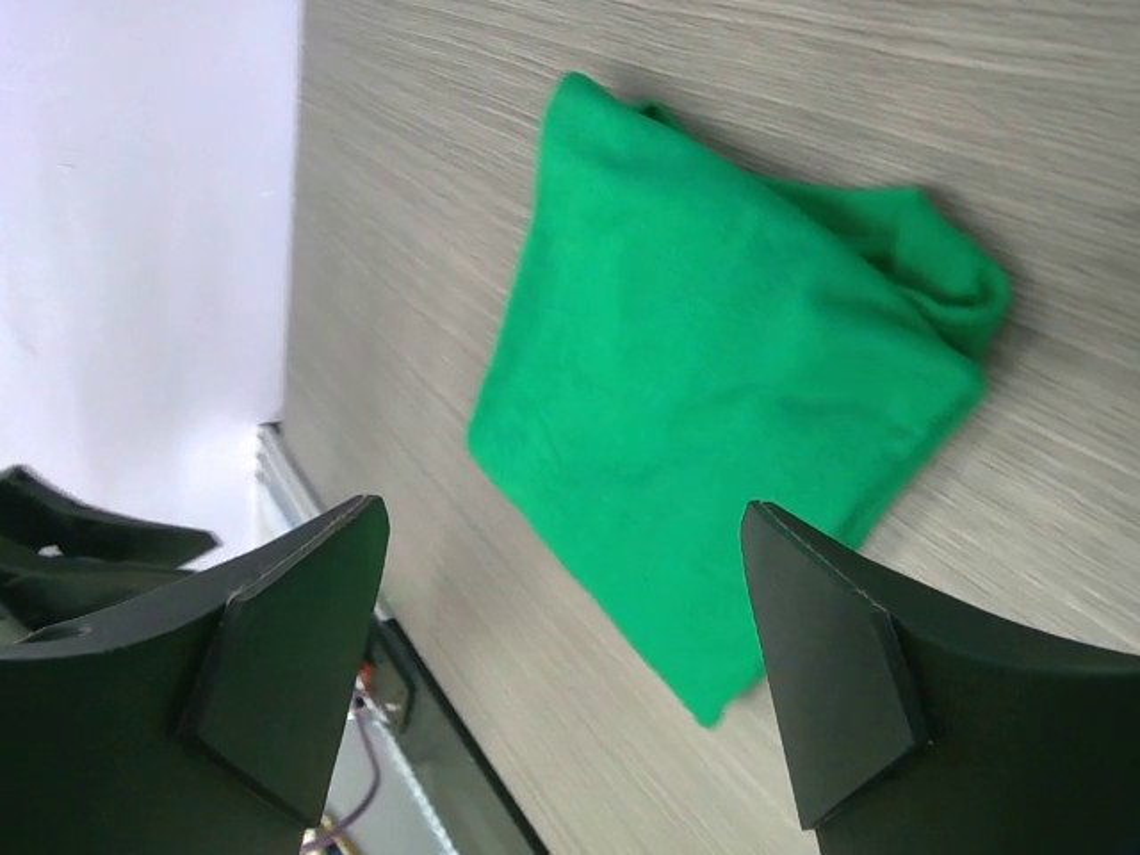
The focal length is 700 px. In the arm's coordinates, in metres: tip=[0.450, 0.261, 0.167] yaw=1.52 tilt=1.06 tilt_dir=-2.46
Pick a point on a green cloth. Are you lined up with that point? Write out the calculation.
Green cloth: at (725, 337)
Spot straight below the gripper: (848, 444)
Gap right in the picture ≈ -0.046 m
Gap up in the picture ≈ 0.033 m
Picture right, in the arm's axes = (cos(yaw), sin(yaw)) = (cos(1.52), sin(1.52)) = (0.051, 0.999)
Picture up, in the arm's axes = (-sin(yaw), cos(yaw)) = (-0.999, 0.051)
Move = gap right × picture right + gap up × picture up = -0.046 × (0.051, 0.999) + 0.033 × (-0.999, 0.051) = (-0.035, -0.044) m
Target = tip + move = (0.450, 0.261) + (-0.035, -0.044) = (0.415, 0.217) m
Distance to move = √((-0.035)² + (-0.044)²) = 0.056 m
Lined up (within 0.02 m)? 0.056 ≥ 0.02, so no
